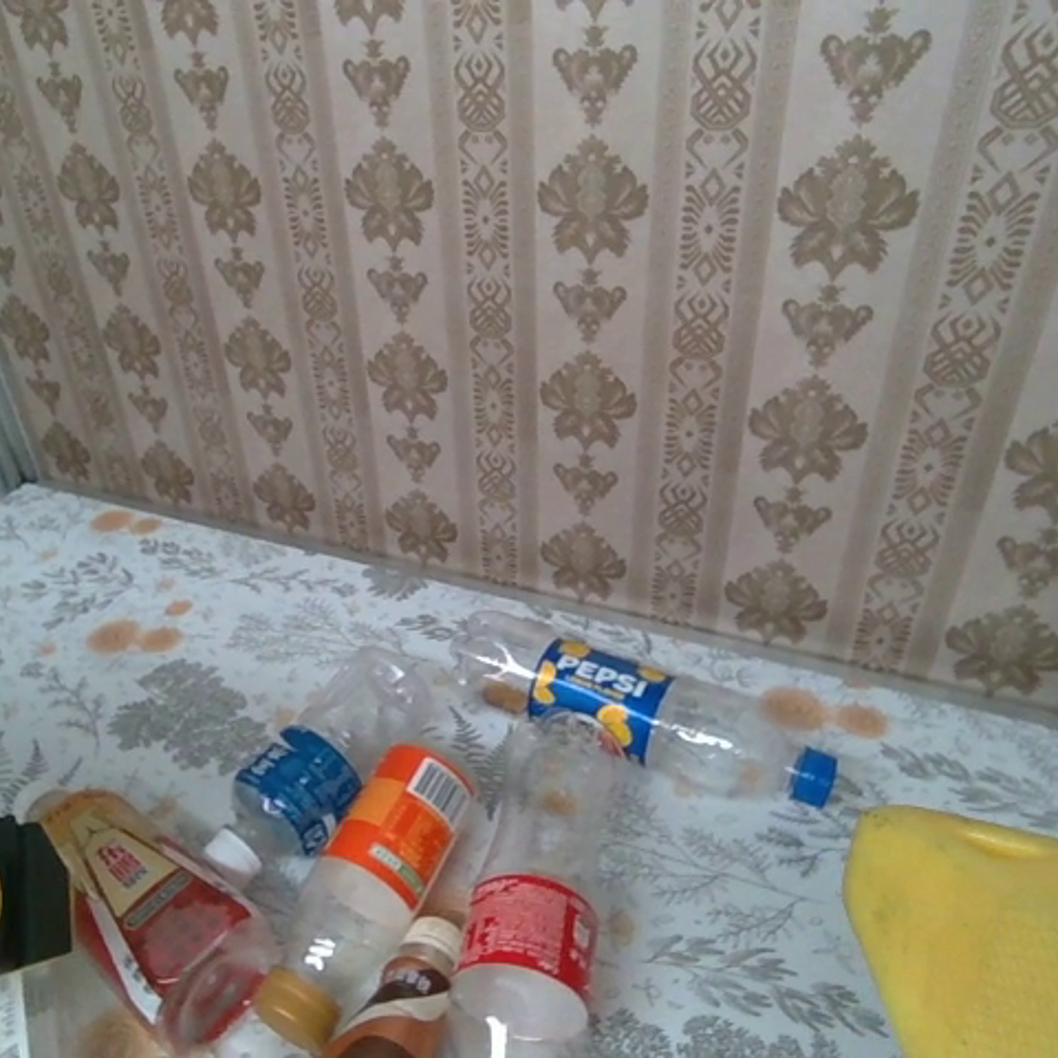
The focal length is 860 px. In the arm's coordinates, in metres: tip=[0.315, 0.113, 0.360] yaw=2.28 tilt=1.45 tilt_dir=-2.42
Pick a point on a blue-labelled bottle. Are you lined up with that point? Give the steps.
Blue-labelled bottle: at (699, 732)
Going straight down, the gripper lands: below the image
Gap right in the image ~ 0.139 m
Gap up in the image ~ 0.293 m
Image right, in the arm's axes = (cos(yaw), sin(yaw)) = (cos(2.28), sin(2.28)) = (-0.651, 0.759)
Image up, in the arm's axes = (-sin(yaw), cos(yaw)) = (-0.759, -0.651)
Move = gap right * image right + gap up * image up = 0.139 * (-0.651, 0.759) + 0.293 * (-0.759, -0.651) = (-0.313, -0.085) m
Goal = tip + move = (0.315, 0.113) + (-0.313, -0.085) = (0.002, 0.028) m
Length of the move = sqrt((-0.313)**2 + (-0.085)**2) = 0.324 m
Lined up (within 0.02 m)? 0.324 >= 0.02, so no
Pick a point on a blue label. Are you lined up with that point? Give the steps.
Blue label: at (303, 781)
Going straight down, the gripper lands: below the image
Gap right in the image ~ -0.084 m
Gap up in the image ~ 0.266 m
Image right, in the arm's axes = (cos(yaw), sin(yaw)) = (cos(2.28), sin(2.28)) = (-0.651, 0.759)
Image up, in the arm's axes = (-sin(yaw), cos(yaw)) = (-0.759, -0.651)
Move = gap right * image right + gap up * image up = -0.084 * (-0.651, 0.759) + 0.266 * (-0.759, -0.651) = (-0.147, -0.237) m
Goal = tip + move = (0.315, 0.113) + (-0.147, -0.237) = (0.168, -0.124) m
Length of the move = sqrt((-0.147)**2 + (-0.237)**2) = 0.279 m
Lined up (within 0.02 m)? 0.279 >= 0.02, so no
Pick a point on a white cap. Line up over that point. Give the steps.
White cap: at (230, 854)
Going straight down, the gripper lands: below the image
Gap right in the image ~ -0.124 m
Gap up in the image ~ 0.237 m
Image right, in the arm's axes = (cos(yaw), sin(yaw)) = (cos(2.28), sin(2.28)) = (-0.651, 0.759)
Image up, in the arm's axes = (-sin(yaw), cos(yaw)) = (-0.759, -0.651)
Move = gap right * image right + gap up * image up = -0.124 * (-0.651, 0.759) + 0.237 * (-0.759, -0.651) = (-0.099, -0.248) m
Goal = tip + move = (0.315, 0.113) + (-0.099, -0.248) = (0.216, -0.135) m
Length of the move = sqrt((-0.099)**2 + (-0.248)**2) = 0.267 m
Already lined up (within 0.02 m)? 0.267 >= 0.02, so no
